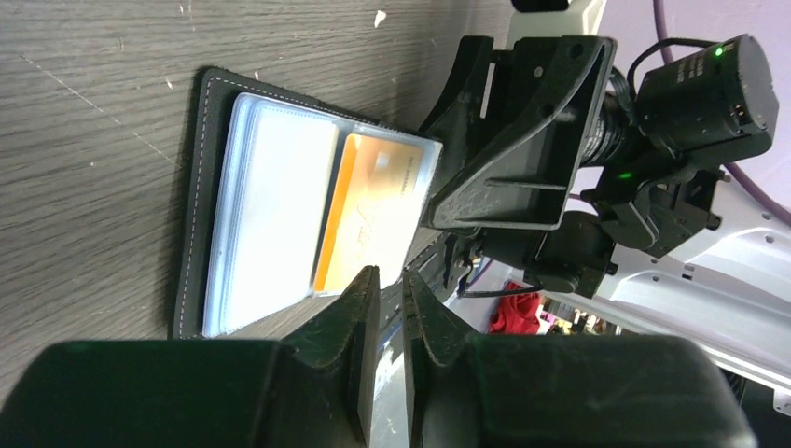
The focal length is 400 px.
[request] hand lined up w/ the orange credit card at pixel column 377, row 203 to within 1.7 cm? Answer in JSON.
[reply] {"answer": false}
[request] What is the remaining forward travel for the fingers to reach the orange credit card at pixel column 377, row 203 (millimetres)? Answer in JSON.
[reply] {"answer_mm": 76}
